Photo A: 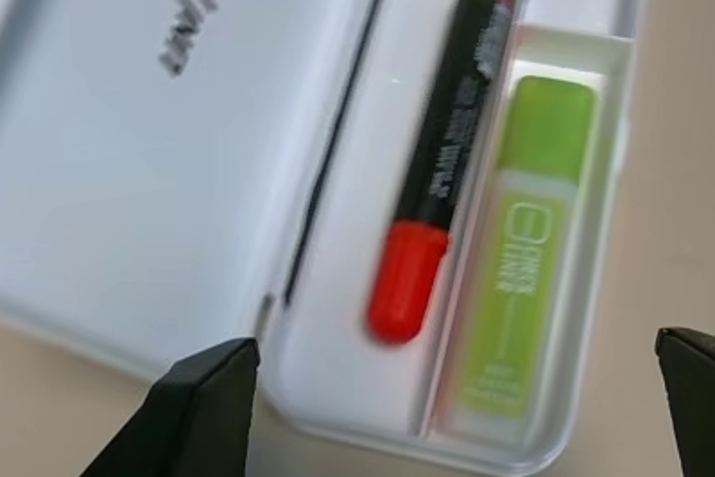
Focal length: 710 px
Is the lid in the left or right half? left
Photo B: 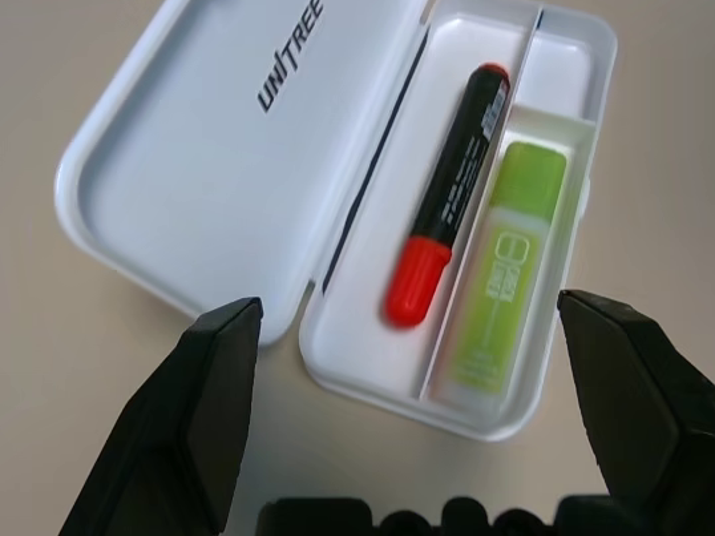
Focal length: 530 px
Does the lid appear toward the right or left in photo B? left
